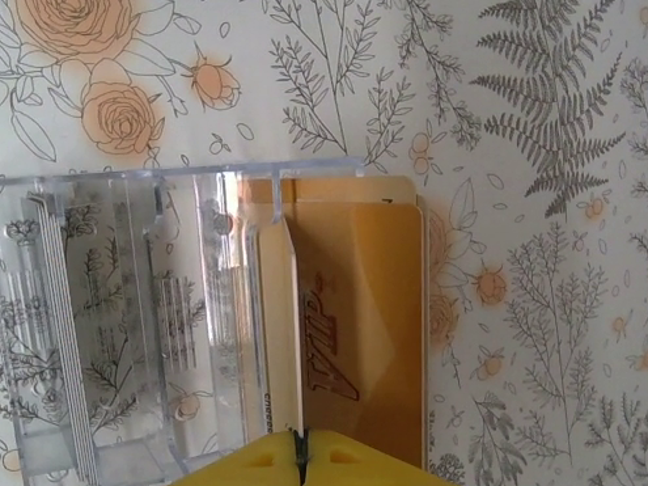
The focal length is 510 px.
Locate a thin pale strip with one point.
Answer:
(280, 330)

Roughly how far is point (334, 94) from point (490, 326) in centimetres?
14.9

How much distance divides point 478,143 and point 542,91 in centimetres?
4.8

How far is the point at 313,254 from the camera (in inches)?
4.92

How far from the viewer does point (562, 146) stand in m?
0.283

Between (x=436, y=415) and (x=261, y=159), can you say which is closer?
(x=261, y=159)

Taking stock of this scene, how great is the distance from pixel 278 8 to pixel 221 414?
0.569 ft

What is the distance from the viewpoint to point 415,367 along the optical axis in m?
0.121

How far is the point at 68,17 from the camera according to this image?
0.179m

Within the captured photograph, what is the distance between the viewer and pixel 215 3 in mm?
199

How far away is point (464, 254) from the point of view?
0.265m

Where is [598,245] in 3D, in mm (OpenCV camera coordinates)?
(160, 2, 305)

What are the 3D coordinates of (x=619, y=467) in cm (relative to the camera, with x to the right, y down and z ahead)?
(19.8, 15.0, 34.4)

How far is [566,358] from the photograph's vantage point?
0.308 meters

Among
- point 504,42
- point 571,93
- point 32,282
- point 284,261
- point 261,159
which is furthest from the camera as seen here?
point 571,93

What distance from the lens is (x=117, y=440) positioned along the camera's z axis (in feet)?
0.670

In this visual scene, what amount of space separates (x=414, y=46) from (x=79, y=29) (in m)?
0.141

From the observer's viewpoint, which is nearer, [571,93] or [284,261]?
[284,261]
